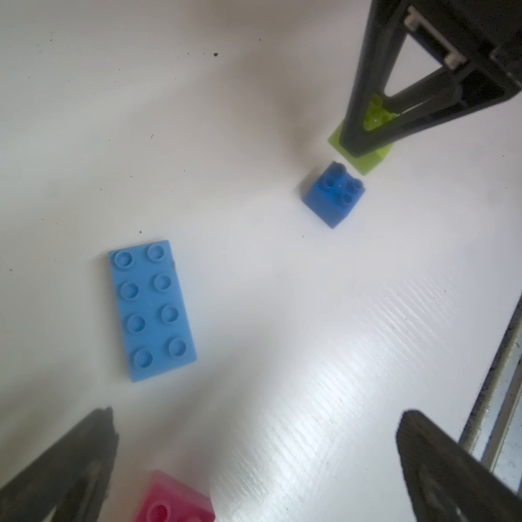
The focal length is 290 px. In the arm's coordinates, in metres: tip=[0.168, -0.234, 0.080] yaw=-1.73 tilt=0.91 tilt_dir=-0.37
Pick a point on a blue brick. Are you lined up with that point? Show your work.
Blue brick: at (146, 287)
Where the gripper would land if lowered vertically: (222, 412)
Offset right in the image ≈ -0.046 m
Offset up in the image ≈ 0.056 m
Image right, in the arm's axes = (cos(yaw), sin(yaw)) = (cos(-1.73), sin(-1.73)) = (-0.159, -0.987)
Image up, in the arm's axes = (-sin(yaw), cos(yaw)) = (0.987, -0.159)
Move = offset right × image right + offset up × image up = -0.046 × (-0.159, -0.987) + 0.056 × (0.987, -0.159) = (0.063, 0.036) m
New position = tip + move = (0.168, -0.234) + (0.063, 0.036) = (0.231, -0.198) m
Distance to move = √(0.063² + 0.036²) = 0.073 m
Lined up (within 0.02 m)? 0.073 ≥ 0.02, so no
